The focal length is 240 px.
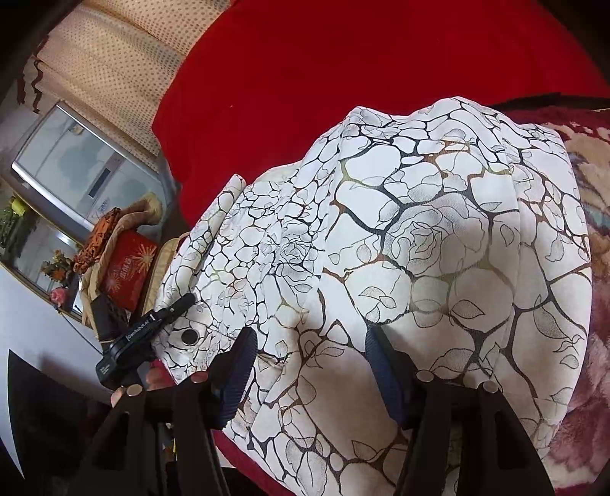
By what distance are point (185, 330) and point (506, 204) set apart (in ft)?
1.126

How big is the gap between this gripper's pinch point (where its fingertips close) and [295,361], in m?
0.026

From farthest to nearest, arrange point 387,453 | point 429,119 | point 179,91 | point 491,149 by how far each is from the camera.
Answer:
point 179,91 > point 429,119 > point 491,149 > point 387,453

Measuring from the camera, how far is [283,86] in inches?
14.20

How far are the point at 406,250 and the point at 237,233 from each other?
245mm

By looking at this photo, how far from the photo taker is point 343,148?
0.171 metres

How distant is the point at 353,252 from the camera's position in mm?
143

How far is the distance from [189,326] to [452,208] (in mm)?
309

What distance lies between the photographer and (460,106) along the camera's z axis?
12.7 centimetres

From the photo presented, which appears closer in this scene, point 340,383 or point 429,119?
point 340,383

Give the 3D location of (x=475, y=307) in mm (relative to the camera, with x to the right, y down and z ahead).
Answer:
(75, 18, 86)

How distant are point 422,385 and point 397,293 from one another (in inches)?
2.23

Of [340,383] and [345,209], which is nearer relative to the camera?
[340,383]

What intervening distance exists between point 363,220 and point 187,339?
0.842 ft

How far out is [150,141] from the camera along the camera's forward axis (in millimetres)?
915

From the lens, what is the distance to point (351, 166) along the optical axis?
0.530 feet

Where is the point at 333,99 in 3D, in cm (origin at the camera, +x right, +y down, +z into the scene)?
(4.1, -28.9, 32.9)

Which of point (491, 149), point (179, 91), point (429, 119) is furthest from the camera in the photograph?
point (179, 91)

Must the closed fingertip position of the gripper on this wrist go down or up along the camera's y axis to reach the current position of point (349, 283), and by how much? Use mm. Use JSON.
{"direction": "up", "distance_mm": 27}

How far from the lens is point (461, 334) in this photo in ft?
0.285

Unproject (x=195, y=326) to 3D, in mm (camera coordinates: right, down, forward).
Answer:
(-147, 77, 274)

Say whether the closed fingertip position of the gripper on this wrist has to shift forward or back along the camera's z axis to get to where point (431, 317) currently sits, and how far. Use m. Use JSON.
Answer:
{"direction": "back", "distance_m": 0.029}

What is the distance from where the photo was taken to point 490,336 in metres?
0.076

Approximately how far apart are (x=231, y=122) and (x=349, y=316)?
0.546 m

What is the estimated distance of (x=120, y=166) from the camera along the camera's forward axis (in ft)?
2.953

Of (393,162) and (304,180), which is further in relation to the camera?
(304,180)

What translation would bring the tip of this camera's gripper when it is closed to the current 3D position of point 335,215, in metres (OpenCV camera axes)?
(0.017, -0.073, 0.031)
